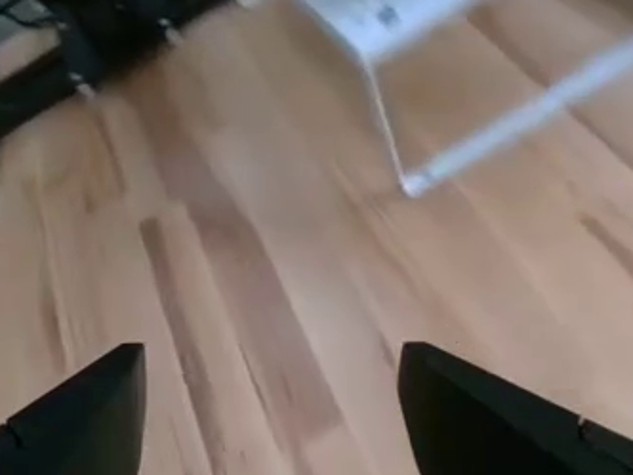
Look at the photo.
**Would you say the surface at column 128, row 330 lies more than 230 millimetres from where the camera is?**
yep

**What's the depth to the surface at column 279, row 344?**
about 40.7 centimetres

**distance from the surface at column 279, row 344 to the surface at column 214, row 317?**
about 5.6 centimetres

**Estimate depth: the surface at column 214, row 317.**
about 43.3 centimetres

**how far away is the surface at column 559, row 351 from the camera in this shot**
about 35.7 centimetres

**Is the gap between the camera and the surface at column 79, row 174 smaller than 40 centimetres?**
nope

